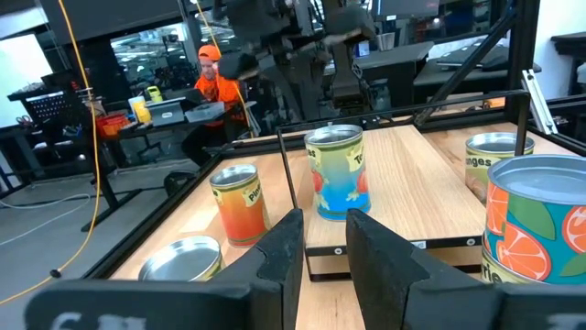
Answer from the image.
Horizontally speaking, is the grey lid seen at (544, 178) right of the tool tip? yes
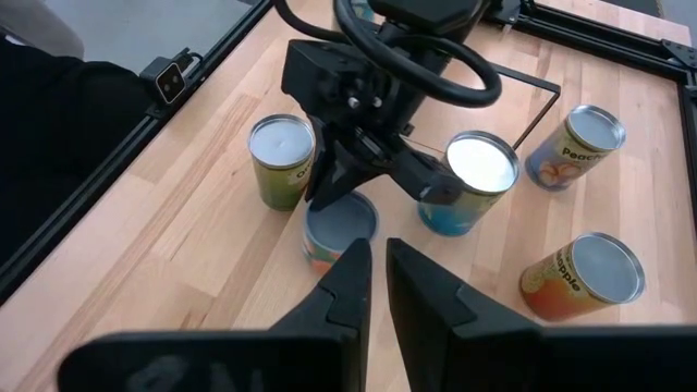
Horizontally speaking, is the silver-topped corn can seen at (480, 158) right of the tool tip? yes
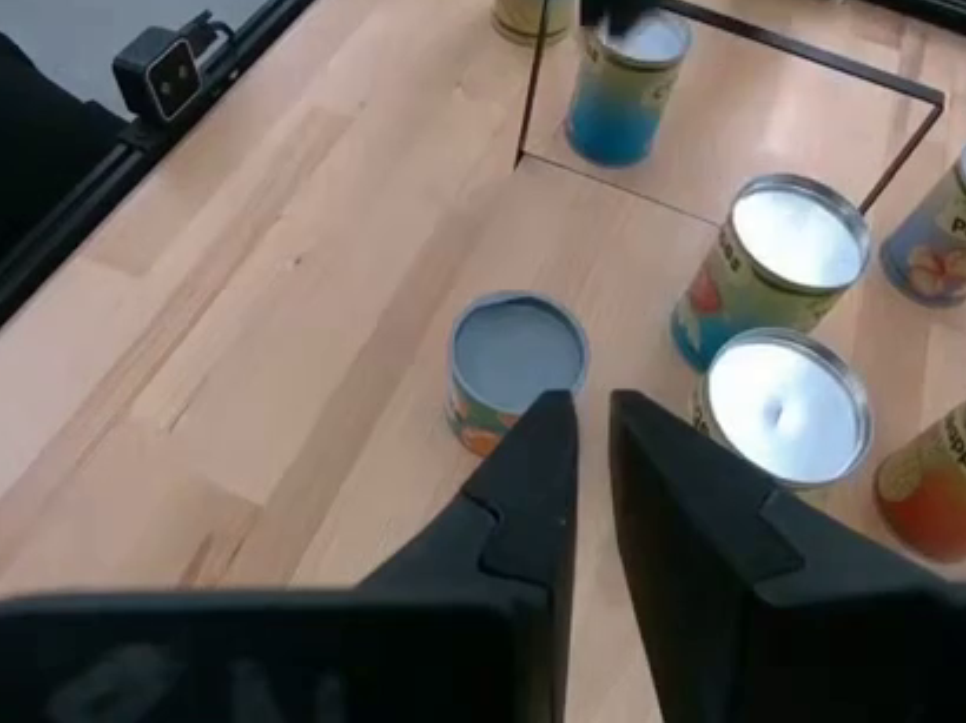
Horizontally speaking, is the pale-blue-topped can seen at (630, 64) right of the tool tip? yes
